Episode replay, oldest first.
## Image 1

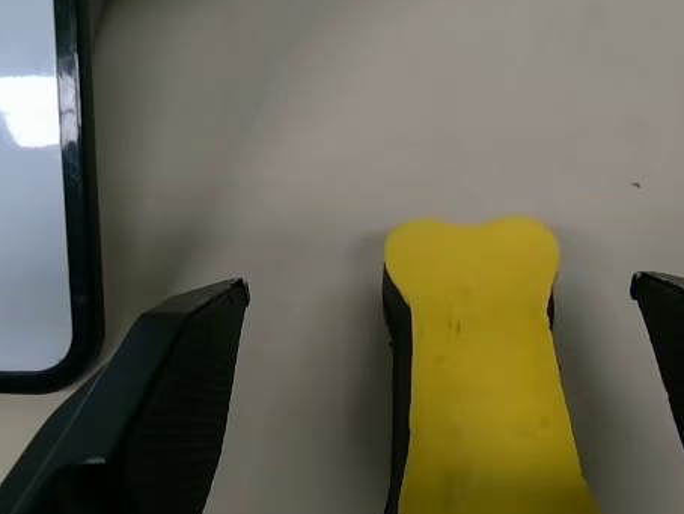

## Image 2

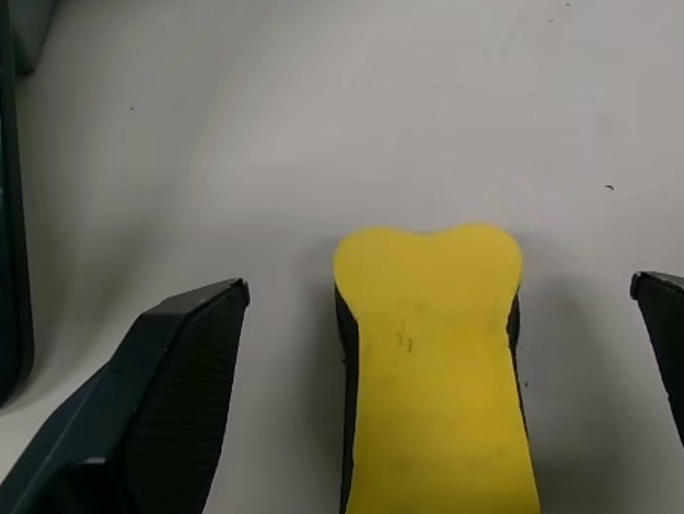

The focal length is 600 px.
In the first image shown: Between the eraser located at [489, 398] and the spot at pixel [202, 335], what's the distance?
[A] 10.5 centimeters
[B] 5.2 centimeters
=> B
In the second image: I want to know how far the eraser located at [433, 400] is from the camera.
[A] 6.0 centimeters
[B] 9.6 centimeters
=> B
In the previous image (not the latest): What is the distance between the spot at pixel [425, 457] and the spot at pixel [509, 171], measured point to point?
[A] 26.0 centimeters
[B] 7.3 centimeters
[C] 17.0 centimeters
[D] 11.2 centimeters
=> B
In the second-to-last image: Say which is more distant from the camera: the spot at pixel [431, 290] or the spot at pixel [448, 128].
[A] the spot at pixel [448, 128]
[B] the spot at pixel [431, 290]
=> A
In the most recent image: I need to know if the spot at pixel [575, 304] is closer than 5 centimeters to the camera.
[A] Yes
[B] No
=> B
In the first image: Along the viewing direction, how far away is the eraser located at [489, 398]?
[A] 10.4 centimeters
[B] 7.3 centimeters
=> A
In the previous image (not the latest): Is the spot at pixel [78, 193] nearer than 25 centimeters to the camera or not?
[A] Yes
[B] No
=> A
